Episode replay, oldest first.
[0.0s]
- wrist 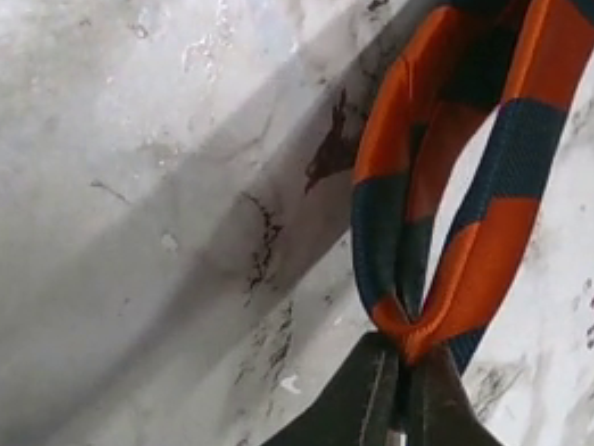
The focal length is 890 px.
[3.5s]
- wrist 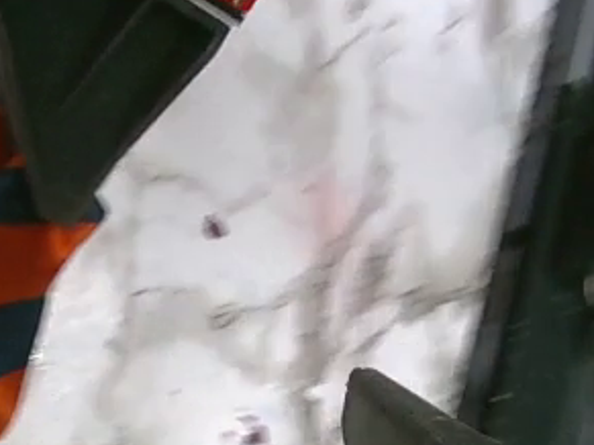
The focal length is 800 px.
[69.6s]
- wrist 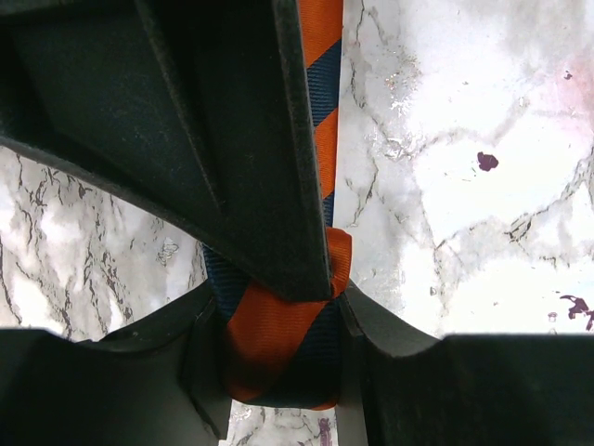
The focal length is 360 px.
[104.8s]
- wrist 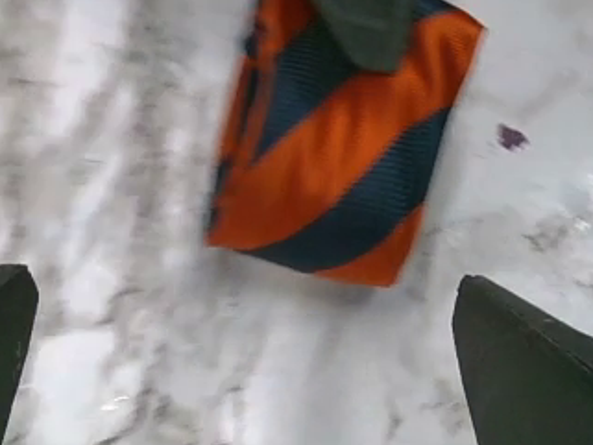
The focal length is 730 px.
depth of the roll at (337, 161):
7.2 inches
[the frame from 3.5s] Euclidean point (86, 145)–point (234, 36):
4.4 inches
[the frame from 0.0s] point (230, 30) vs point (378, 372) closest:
point (378, 372)
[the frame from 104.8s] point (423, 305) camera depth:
9.0 inches
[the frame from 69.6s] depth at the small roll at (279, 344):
3.7 inches
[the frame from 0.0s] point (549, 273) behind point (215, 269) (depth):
3.2 inches
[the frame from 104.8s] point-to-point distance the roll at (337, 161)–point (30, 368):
5.0 inches
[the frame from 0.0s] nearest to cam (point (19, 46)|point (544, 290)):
point (19, 46)
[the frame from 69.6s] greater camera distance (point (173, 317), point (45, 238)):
point (45, 238)
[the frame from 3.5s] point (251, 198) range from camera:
12.3 inches
